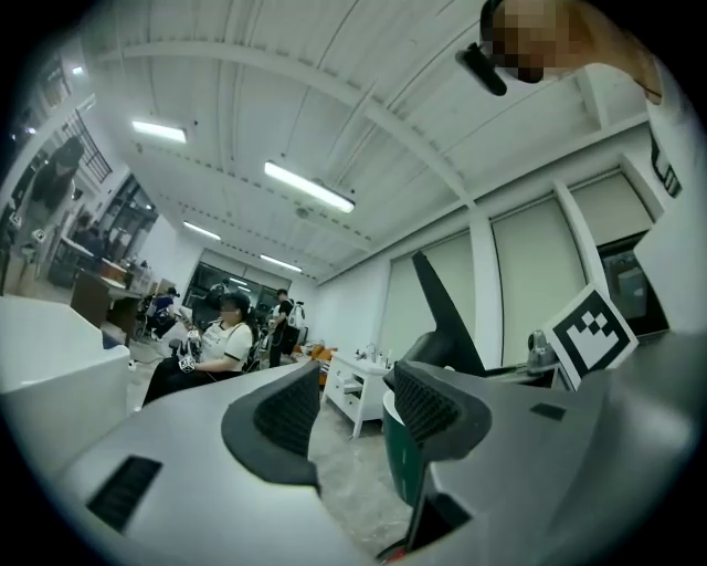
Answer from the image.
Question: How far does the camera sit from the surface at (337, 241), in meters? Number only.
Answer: 3.64

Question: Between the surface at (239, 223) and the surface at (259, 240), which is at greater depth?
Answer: surface at (259, 240)

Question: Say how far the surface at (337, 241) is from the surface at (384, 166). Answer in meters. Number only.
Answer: 2.12

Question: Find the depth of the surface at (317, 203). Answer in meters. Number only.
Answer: 2.56

